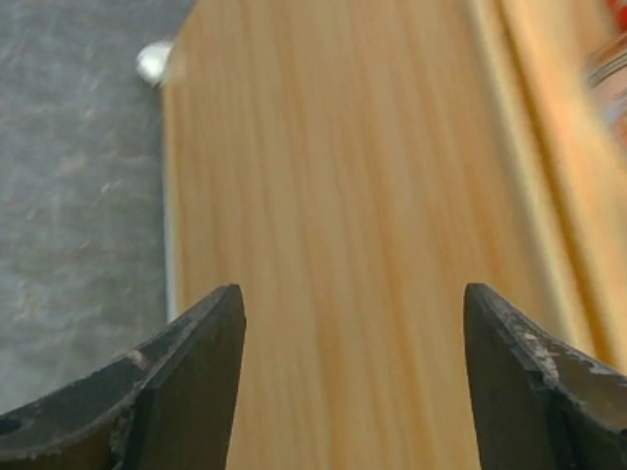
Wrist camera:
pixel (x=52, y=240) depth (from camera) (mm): 431
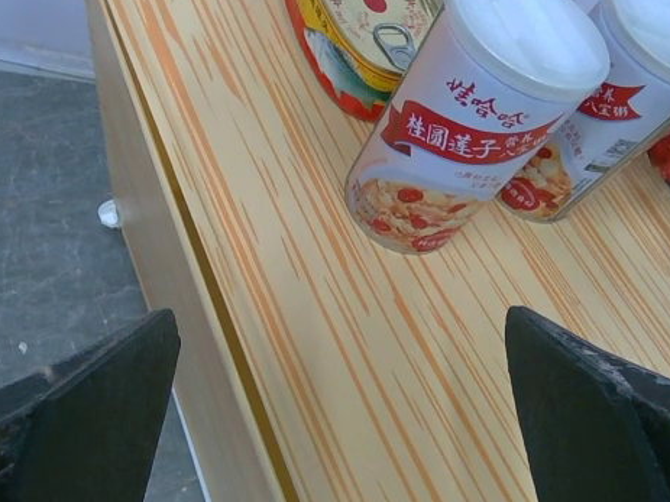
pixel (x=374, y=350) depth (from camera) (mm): 248
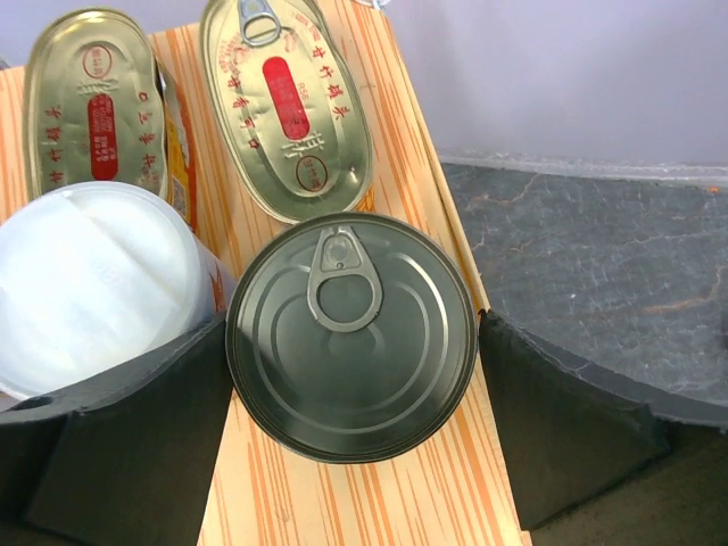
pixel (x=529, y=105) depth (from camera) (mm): 483
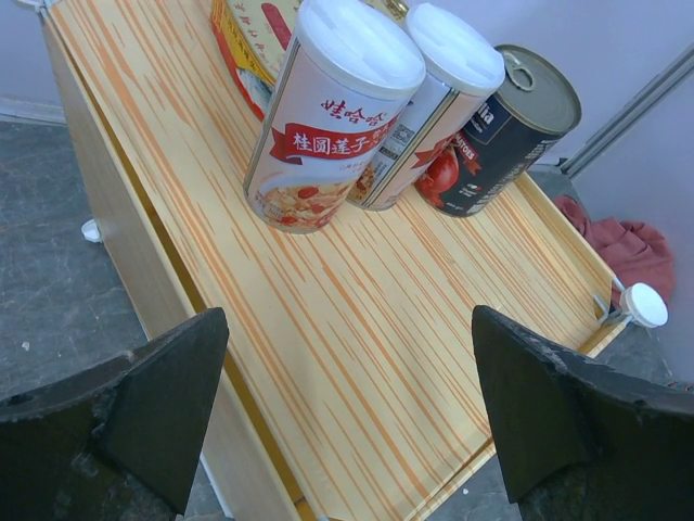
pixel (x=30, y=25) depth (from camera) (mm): 508
